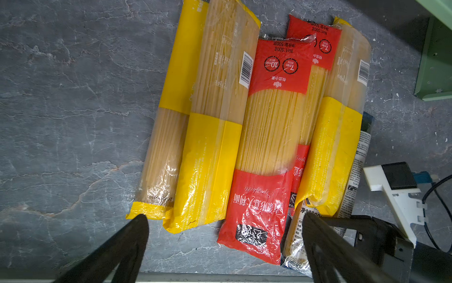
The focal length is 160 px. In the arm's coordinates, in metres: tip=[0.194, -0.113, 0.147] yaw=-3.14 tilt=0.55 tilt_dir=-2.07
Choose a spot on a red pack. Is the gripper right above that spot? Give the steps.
Red pack: at (252, 231)
Where the gripper would land: (203, 183)
Error right in the picture ≈ 0.065 m
Error up in the picture ≈ -0.066 m
Picture right, in the arm's axes = (cos(yaw), sin(yaw)) = (cos(-3.14), sin(-3.14)) = (-1.000, -0.002)
Picture up, in the arm's axes = (-sin(yaw), cos(yaw)) = (0.002, -1.000)
Move = error right × picture right + error up × picture up = 0.065 × (-1.000, -0.002) + (-0.066) × (0.002, -1.000) = (-0.065, 0.066) m
Target = tip + move = (0.194, -0.113) + (-0.065, 0.066) = (0.129, -0.047) m
Length of the move = √((-0.065)² + 0.066²) = 0.093 m
Lined up (within 0.02 m)? 0.093 ≥ 0.02, so no
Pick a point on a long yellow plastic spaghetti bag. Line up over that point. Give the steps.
Long yellow plastic spaghetti bag: at (233, 25)
Where the gripper would land: (203, 183)
Error right in the picture ≈ 0.033 m
Error up in the picture ≈ 0.173 m
Picture right, in the arm's axes = (cos(yaw), sin(yaw)) = (cos(-3.14), sin(-3.14)) = (-1.000, -0.002)
Picture up, in the arm's axes = (-sin(yaw), cos(yaw)) = (0.002, -1.000)
Move = error right × picture right + error up × picture up = 0.033 × (-1.000, -0.002) + 0.173 × (0.002, -1.000) = (-0.033, -0.173) m
Target = tip + move = (0.194, -0.113) + (-0.033, -0.173) = (0.161, -0.286) m
Length of the move = √((-0.033)² + (-0.173)²) = 0.176 m
Lined up before the move (within 0.02 m)? 0.176 ≥ 0.02, so no
